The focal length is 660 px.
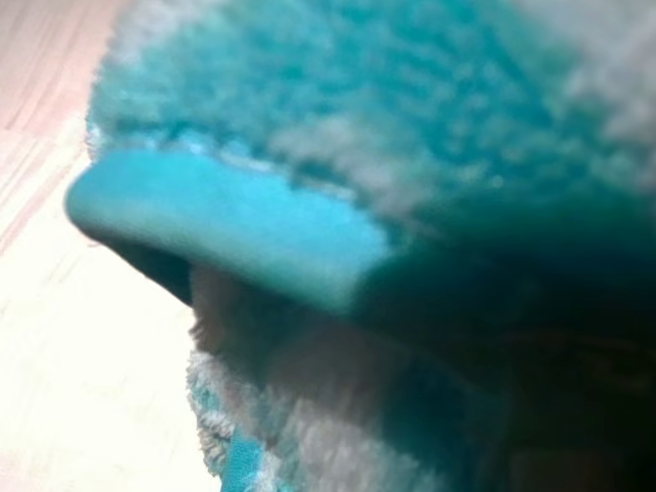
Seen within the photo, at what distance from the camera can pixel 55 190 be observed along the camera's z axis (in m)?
0.421

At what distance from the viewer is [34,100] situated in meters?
0.466

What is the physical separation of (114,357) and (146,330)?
22 millimetres

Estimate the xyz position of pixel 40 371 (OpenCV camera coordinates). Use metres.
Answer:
(-0.156, 0.069, 0.370)

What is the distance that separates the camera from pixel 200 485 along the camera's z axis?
322 mm

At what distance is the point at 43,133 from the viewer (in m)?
0.451

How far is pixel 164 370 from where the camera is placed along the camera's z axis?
0.355 metres

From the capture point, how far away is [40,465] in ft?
1.128

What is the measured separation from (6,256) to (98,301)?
7.1cm

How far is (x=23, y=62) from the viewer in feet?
1.590

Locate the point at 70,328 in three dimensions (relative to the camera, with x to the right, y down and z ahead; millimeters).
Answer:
(-142, 47, 379)

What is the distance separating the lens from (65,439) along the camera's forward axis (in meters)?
0.348

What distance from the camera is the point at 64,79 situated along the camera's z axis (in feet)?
1.544

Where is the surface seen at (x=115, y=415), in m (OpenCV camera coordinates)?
(-0.110, 0.089, 0.349)
